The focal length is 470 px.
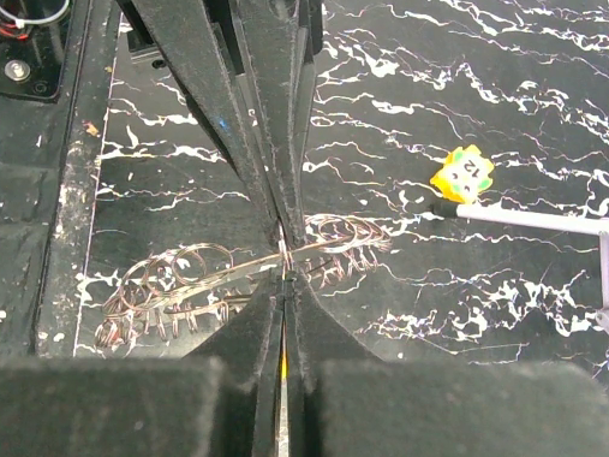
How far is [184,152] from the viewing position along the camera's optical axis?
44.1 centimetres

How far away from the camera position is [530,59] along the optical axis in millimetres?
640

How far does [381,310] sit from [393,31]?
13.36 inches

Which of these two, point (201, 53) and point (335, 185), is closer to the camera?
point (201, 53)

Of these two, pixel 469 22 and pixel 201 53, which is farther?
pixel 469 22

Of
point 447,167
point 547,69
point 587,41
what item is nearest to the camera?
point 447,167

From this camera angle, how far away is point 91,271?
0.39m

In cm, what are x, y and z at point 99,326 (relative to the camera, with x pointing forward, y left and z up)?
(37.6, 16.6, -7.9)

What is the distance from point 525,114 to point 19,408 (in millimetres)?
669

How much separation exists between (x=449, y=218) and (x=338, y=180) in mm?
134

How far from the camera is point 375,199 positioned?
0.50 meters

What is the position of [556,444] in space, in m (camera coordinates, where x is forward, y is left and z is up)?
(0.030, -0.016, -0.014)

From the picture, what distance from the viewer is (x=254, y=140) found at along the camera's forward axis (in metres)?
0.15

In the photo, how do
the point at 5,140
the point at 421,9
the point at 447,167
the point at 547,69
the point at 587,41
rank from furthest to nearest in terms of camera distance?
the point at 587,41, the point at 547,69, the point at 421,9, the point at 447,167, the point at 5,140

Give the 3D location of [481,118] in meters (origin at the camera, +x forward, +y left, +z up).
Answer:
(0.578, -0.216, 0.135)

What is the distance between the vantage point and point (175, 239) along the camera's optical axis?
0.42m

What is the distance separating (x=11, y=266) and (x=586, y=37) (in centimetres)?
79.3

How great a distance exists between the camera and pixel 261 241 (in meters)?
0.44

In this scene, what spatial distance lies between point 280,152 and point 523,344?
457 mm

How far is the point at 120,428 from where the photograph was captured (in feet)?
0.10

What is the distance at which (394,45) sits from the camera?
0.57m

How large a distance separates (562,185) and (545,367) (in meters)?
0.64

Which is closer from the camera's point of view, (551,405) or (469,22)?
(551,405)
